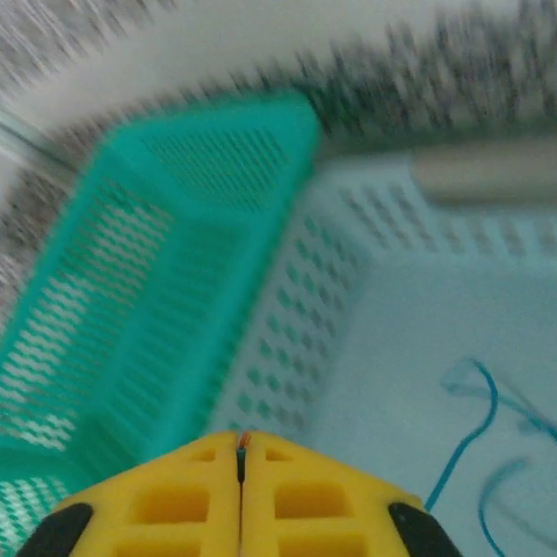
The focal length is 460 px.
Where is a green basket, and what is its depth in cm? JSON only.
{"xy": [108, 370], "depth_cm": 44.0}
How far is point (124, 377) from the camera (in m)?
0.429
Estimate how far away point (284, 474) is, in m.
0.072
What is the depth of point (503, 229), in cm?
21.5
